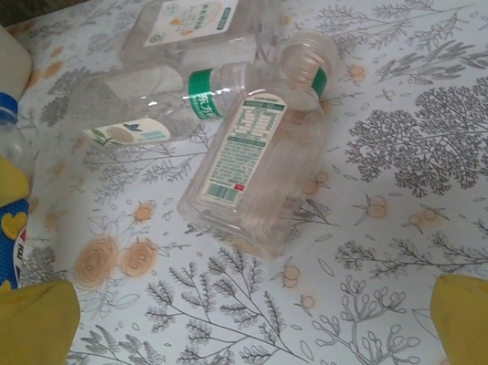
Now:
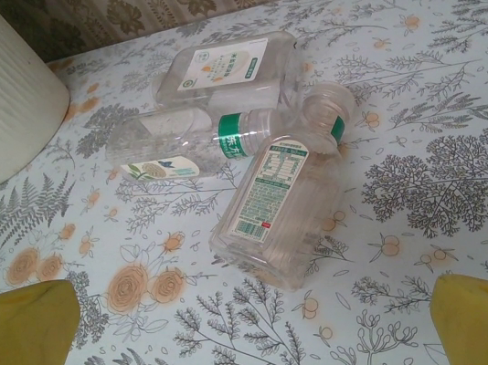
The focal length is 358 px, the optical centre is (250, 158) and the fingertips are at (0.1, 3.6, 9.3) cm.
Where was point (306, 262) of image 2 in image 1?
[285, 227]
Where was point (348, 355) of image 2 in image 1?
[331, 324]
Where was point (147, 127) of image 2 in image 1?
[111, 87]
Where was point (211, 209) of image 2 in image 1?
[184, 175]
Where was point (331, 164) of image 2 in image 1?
[312, 122]
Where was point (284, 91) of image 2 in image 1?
[261, 45]
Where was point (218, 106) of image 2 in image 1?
[189, 62]
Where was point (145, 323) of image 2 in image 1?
[115, 298]
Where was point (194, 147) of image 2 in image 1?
[164, 109]
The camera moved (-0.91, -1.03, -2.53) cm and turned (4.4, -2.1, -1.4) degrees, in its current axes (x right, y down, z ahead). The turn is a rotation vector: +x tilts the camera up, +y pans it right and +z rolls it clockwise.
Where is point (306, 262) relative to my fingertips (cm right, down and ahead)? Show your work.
In image 1: (285, 227)
Lens distortion: small
Corrected for the turn = (285, 227) rotated by (-4.4, 2.1, 1.4) degrees = (297, 257)
Shift in x = 297 - 306 = -9 px, too small to triangulate
Depth by eye: about 24.1 cm
Right of the camera = (x - centre x) * depth / focal length = (306 - 250) * 24.1 / 358 = 3.8 cm
Down from the camera = (y - centre y) * depth / focal length = (262 - 158) * 24.1 / 358 = 7.0 cm
From the fingertips = (right, down, depth) - fingertips = (3.8, 7.0, 24.1) - (0.1, 3.6, 9.3) = (3.7, 3.4, 14.8) cm
If I closed now, would that point be between the fingertips? no
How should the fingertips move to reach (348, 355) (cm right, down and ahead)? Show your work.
In image 1: (331, 324)
Lens distortion: small
Corrected for the turn = (331, 324) rotated by (-4.4, 2.1, 1.4) degrees = (344, 363)
Shift in y = 363 - 355 = 8 px, too small to triangulate
Depth by eye: about 21.6 cm
Right of the camera = (x - centre x) * depth / focal length = (348 - 250) * 21.6 / 358 = 5.9 cm
Down from the camera = (y - centre y) * depth / focal length = (355 - 158) * 21.6 / 358 = 11.9 cm
From the fingertips = (right, down, depth) - fingertips = (5.9, 11.9, 21.6) - (0.1, 3.6, 9.3) = (5.8, 8.3, 12.3) cm
If I closed now, would that point be between the fingertips? no
